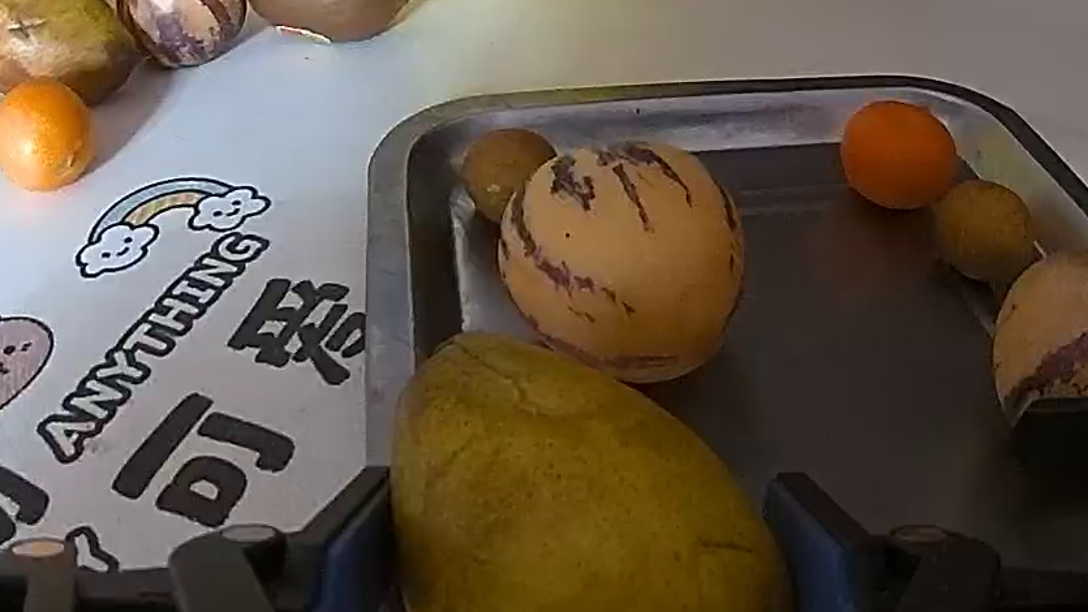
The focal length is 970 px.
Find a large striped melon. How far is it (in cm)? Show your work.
Pixel: (623, 258)
Edges: (499, 273), (742, 256)
Size in pixels = sqrt((742 - 499)^2 + (273 - 256)^2) = 244 px
Actual size: about 5.1 cm
Depth = focal length * actual size / size in pixels = 970 * 5.1 / 244 = 20.3 cm
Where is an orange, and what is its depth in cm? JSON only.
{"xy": [41, 134], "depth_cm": 24.9}
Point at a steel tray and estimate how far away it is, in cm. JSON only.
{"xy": [704, 102], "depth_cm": 29.5}
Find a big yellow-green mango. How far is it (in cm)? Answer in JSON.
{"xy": [575, 538], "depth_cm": 11.3}
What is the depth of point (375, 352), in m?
0.201
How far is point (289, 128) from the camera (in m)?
0.298
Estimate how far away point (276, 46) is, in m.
0.344
